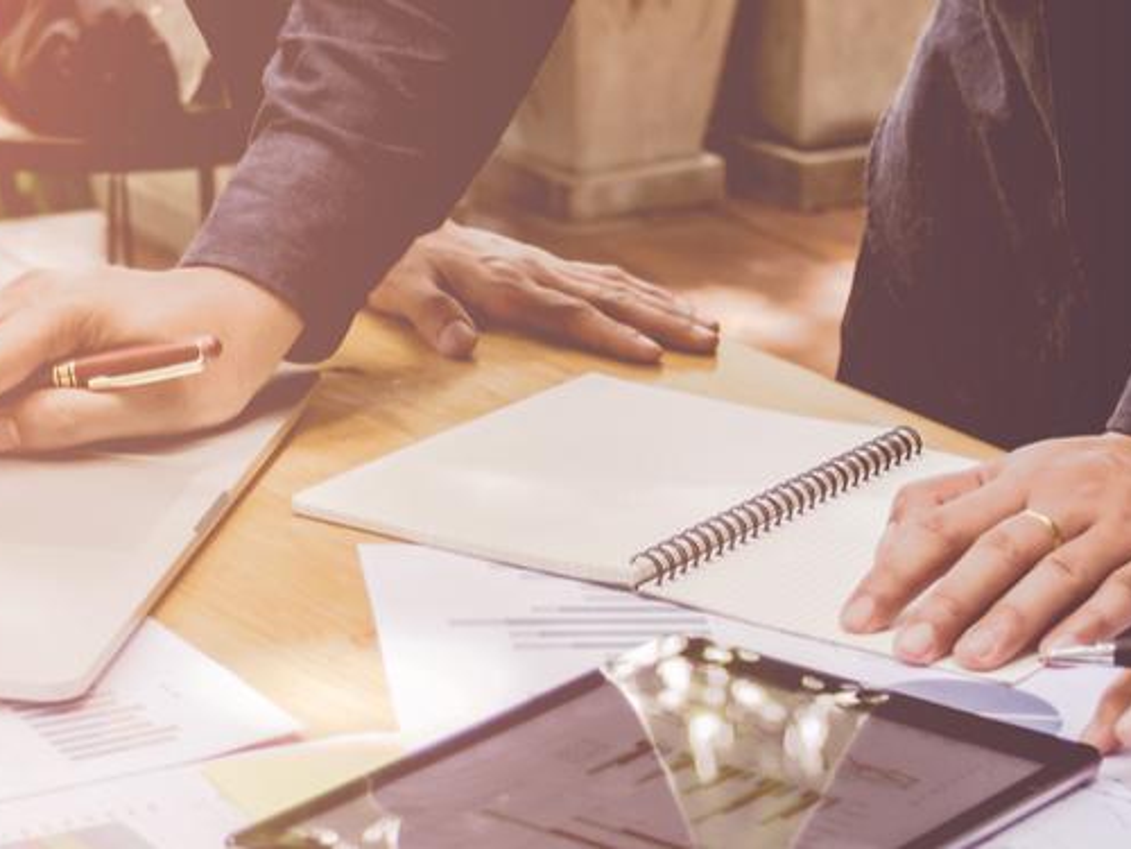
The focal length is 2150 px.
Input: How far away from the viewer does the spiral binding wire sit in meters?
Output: 0.878 metres
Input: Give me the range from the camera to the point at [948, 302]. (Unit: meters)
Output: 1.279 metres
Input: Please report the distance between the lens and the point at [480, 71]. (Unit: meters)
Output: 1.101 metres
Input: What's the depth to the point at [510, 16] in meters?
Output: 1.105 metres
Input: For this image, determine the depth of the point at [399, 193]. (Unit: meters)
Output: 1.087 metres
